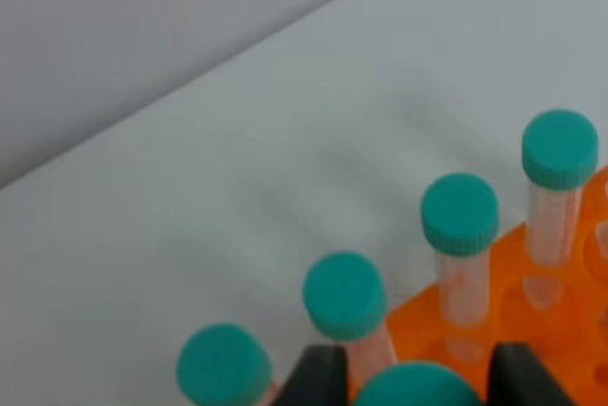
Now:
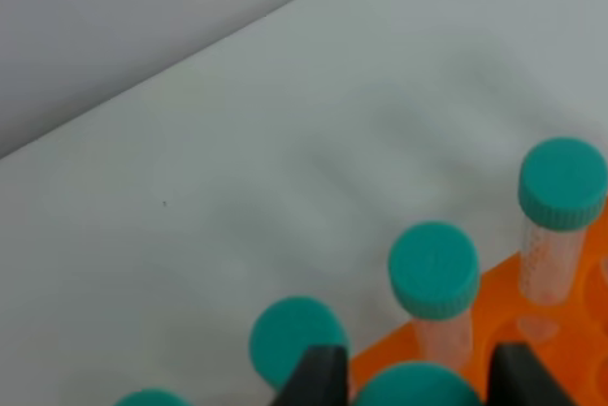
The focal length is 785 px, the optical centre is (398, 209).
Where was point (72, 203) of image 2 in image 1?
[35, 251]
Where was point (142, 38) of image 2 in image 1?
[101, 94]
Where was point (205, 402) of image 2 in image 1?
out of view
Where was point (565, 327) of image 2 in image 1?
[485, 346]
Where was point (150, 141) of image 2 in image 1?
[109, 189]
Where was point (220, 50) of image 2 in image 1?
[176, 102]
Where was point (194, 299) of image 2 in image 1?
[151, 337]
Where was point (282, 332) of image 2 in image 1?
[207, 357]
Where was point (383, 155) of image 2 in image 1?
[330, 195]
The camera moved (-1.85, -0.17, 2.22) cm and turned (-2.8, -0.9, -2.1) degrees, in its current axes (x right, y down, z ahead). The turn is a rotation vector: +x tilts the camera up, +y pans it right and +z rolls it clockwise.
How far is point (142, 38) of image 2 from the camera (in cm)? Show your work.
In image 1: (101, 94)
Lens distortion: small
Without the rotation = (101, 94) rotated by (2.8, 0.9, 2.1) degrees = (118, 45)
Shift in x = 118 − 142 = -24 px
Pixels from centre = 118 − 398 = -280 px
Depth = (focal length × move right − pixels from centre × move ahead) ÷ shift = (785 × (-1.85) − (-280) × 2.22) ÷ (-24) = (-1452.25 − (-621.6)) ÷ (-24) = -830.65 ÷ (-24) = 34.6 cm
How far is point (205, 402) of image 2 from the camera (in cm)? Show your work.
In image 1: out of view, so can't triangulate
Estimated depth ≈ 27.5 cm
